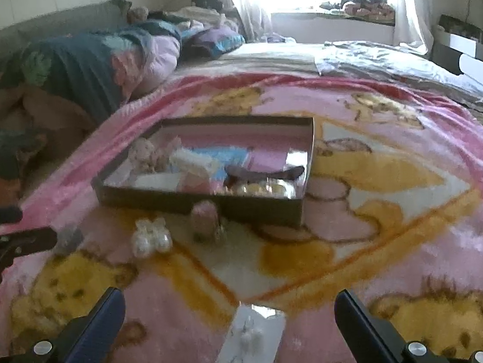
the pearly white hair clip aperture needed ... 43 mm.
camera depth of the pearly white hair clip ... 271 mm.
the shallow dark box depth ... 310 mm.
